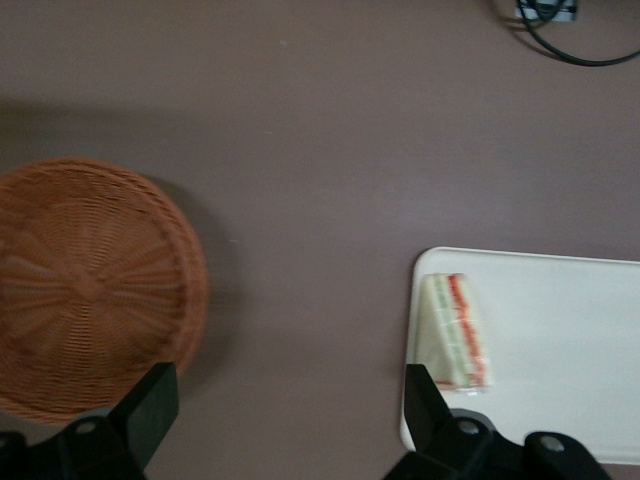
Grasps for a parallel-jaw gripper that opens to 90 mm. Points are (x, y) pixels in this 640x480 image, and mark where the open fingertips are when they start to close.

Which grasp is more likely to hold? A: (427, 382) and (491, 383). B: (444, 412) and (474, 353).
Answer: A

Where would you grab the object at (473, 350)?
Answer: [[426, 358], [499, 362]]

